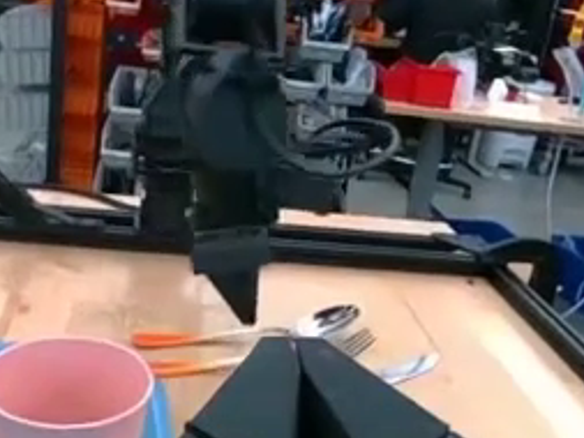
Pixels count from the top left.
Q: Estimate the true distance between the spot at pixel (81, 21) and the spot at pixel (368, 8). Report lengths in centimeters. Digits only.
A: 89
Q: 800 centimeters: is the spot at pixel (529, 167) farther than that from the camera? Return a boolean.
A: False
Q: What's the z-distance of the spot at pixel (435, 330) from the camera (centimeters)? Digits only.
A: 70
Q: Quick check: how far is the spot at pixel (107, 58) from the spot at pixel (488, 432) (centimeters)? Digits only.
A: 203
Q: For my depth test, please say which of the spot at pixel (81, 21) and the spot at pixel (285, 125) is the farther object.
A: spot at pixel (81, 21)
